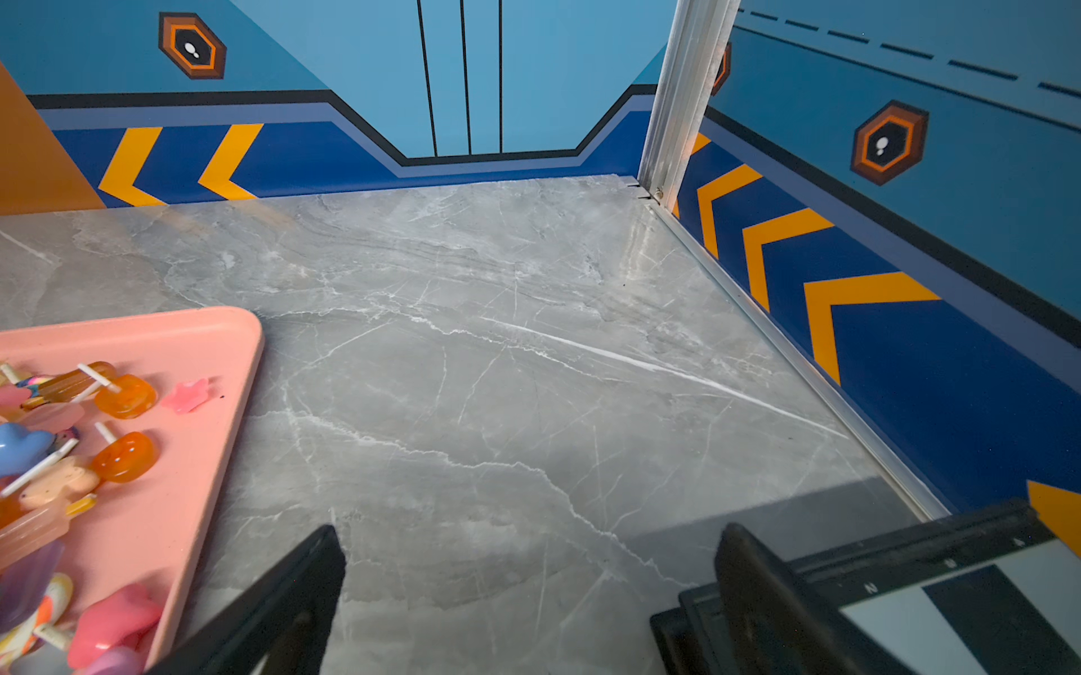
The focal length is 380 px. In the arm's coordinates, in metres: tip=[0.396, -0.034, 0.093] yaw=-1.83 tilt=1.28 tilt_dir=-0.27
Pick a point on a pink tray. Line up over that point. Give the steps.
Pink tray: pixel (137, 538)
Where the gripper would land: (522, 625)
Offset right in the picture ~ -0.167 m
Offset up in the picture ~ 0.025 m
Picture right, in the arm's axes = (cos(yaw), sin(yaw)) = (cos(-1.83), sin(-1.83)) = (-0.256, -0.967)
Picture up, in the arm's axes = (-sin(yaw), cos(yaw)) = (0.967, -0.256)
Move = offset right * picture right + offset up * picture up = -0.167 * (-0.256, -0.967) + 0.025 * (0.967, -0.256) = (0.067, 0.155) m
New position = tip + move = (0.396, -0.034) + (0.067, 0.155) = (0.463, 0.121) m
Distance to move = sqrt(0.067**2 + 0.155**2) = 0.169 m
Already lined up (within 0.02 m)? 0.169 >= 0.02, so no
